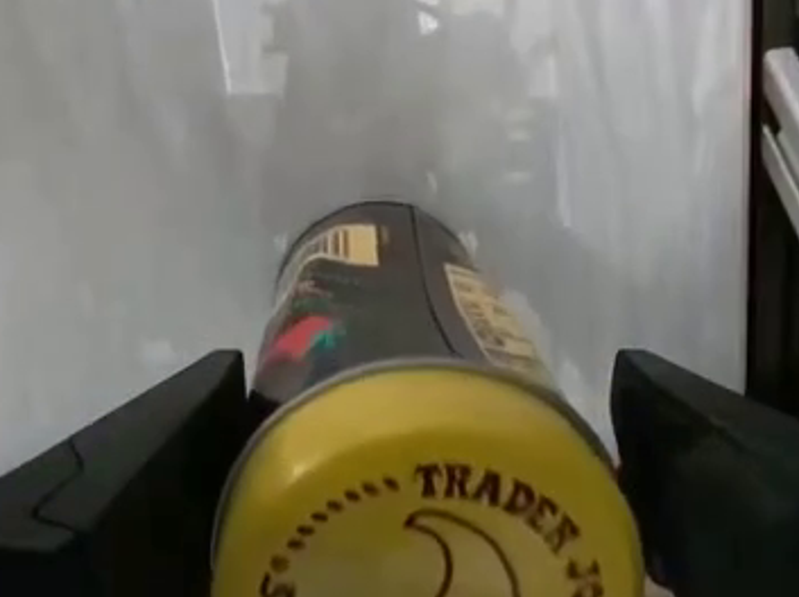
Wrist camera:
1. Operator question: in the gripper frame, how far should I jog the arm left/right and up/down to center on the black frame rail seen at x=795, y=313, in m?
To line the gripper up with the black frame rail seen at x=795, y=313 in its own frame, it should move 0.108 m to the right and 0.028 m down.
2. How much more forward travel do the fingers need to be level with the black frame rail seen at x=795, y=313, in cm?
The black frame rail seen at x=795, y=313 is 8.9 cm ahead.
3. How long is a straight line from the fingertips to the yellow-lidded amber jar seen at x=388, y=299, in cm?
Approximately 1.5 cm.
